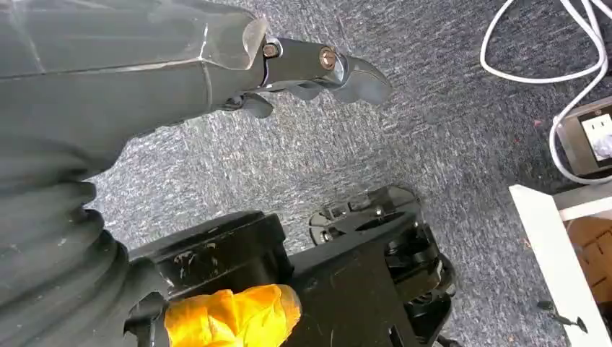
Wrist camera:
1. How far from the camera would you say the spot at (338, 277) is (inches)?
approx. 5.9 inches
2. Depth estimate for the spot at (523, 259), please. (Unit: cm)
approx. 48.0 centimeters
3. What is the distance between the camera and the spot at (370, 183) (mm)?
approx. 555 millimeters
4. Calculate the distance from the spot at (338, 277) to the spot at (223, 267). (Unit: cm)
approx. 5.6 centimeters
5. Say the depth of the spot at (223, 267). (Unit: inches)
approx. 5.0 inches
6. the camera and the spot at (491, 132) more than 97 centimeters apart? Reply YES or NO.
NO
